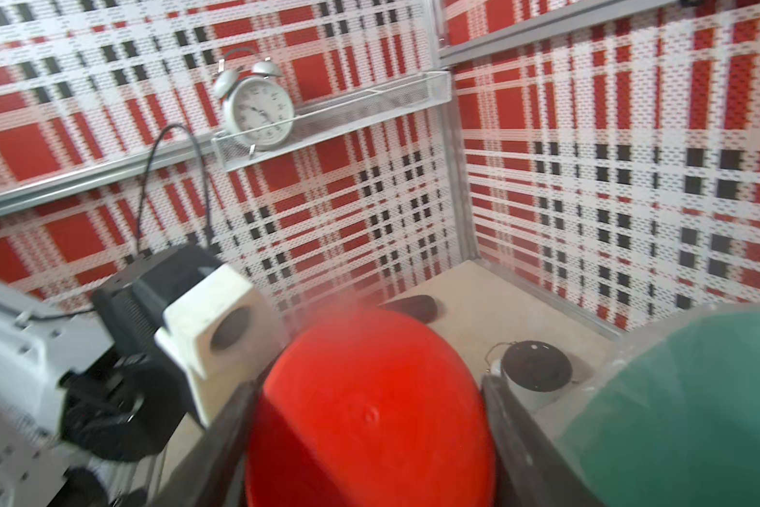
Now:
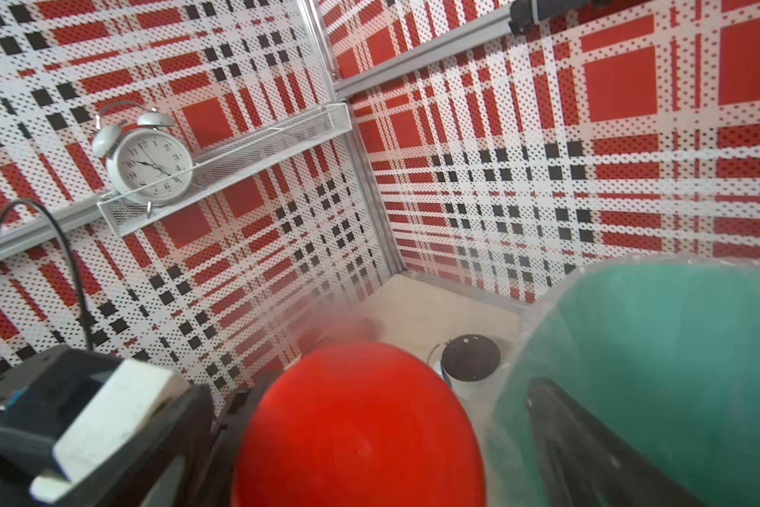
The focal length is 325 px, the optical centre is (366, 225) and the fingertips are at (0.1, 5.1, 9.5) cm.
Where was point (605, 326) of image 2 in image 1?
[729, 380]
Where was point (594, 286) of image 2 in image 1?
[726, 331]
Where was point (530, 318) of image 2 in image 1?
[627, 346]
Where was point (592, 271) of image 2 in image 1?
[727, 312]
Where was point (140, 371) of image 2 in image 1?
[231, 277]
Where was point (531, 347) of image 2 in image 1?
[625, 378]
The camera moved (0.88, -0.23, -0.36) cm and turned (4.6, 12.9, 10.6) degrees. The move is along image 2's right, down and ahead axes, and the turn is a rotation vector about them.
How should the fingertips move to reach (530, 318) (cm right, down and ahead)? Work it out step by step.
Same point in image 1: (627, 346)
Lens distortion: small
Without the rotation = (627, 346) rotated by (-4.6, -12.9, -10.6) degrees = (545, 318)
Parallax in x = 545 − 530 = 15 px
Pixels from centre = 545 − 366 = 179 px
Depth = (focal length × move right − pixels from centre × move ahead) ÷ parallax = (325 × 0.88 − 179 × (-0.36)) ÷ 15 = (286 − (-64.44)) ÷ 15 = 350.44 ÷ 15 = 23.4 cm
Right of the camera ≈ 11.9 cm
Down from the camera ≈ 6.3 cm
Offset = (right, down, depth) − fingertips = (11.9, 6.3, 23.4) − (0.1, 5.1, 9.5) = (11.8, 1.2, 13.9) cm
Is that point where the fingertips would close? no
